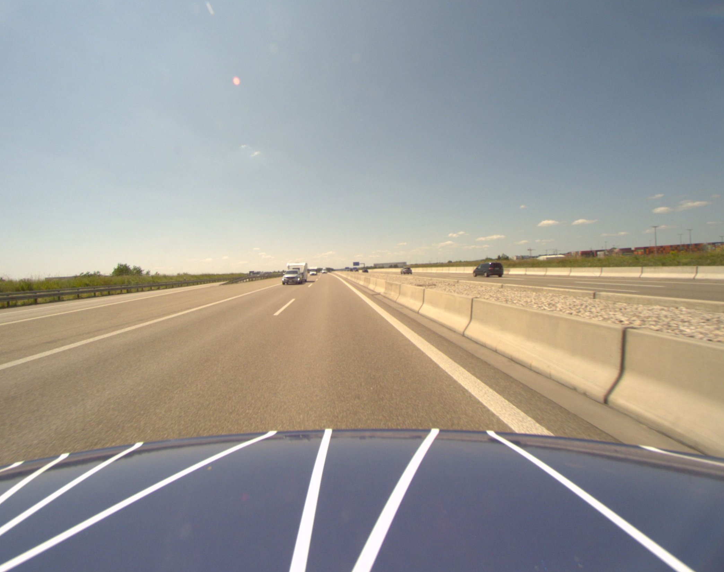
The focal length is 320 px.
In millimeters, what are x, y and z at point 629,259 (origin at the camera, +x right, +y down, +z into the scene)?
(23962, -2492, 31496)

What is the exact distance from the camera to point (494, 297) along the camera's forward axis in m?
9.27

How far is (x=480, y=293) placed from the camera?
10.3 meters

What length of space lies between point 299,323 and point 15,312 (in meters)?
16.4

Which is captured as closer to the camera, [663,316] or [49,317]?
[663,316]

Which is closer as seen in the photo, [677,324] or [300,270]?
[677,324]

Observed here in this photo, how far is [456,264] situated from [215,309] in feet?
208

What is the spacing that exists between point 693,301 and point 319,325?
13.6m

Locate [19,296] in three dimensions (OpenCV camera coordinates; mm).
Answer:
(-24761, 809, 20207)

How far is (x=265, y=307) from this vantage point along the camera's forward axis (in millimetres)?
13938

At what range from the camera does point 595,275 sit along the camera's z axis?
3067 centimetres

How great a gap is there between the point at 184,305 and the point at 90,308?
4696 millimetres

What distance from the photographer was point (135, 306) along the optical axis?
1487 cm

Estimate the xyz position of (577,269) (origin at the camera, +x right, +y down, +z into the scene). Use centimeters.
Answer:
(2036, -162, 3287)

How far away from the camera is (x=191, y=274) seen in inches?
2434

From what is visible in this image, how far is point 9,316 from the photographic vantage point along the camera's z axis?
42.1 feet

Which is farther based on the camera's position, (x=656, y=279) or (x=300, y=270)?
(x=300, y=270)

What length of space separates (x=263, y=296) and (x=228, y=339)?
39.2ft

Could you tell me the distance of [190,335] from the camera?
7.99 metres

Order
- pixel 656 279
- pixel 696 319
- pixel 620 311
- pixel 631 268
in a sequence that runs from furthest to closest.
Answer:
1. pixel 631 268
2. pixel 656 279
3. pixel 620 311
4. pixel 696 319

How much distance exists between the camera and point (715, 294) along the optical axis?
15054 mm

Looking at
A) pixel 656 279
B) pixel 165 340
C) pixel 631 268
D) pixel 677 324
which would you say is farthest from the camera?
pixel 631 268

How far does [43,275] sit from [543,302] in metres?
36.0
